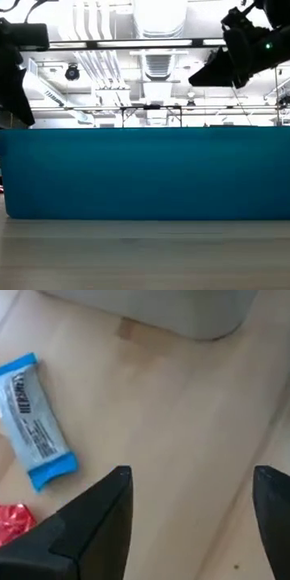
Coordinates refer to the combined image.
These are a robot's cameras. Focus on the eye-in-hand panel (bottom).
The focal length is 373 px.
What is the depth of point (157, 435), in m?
0.228
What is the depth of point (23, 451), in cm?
23.2
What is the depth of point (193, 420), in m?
0.225
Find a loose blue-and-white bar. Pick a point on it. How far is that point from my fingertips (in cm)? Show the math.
Where the fingertips would meet: pixel (194, 480), depth ≈ 11.0 cm
Loose blue-and-white bar: pixel (32, 437), depth ≈ 23.3 cm
Ahead = object depth - fingertip depth = 23.3 - 11.0 = 12.3 cm
Right of the fingertips ≈ -9.0 cm
Down from the fingertips ≈ -0.6 cm
Distance = √(ahead² + right² + down²) = √(12.3² + (-9.0)² + (-0.6)²) = 15.3 cm
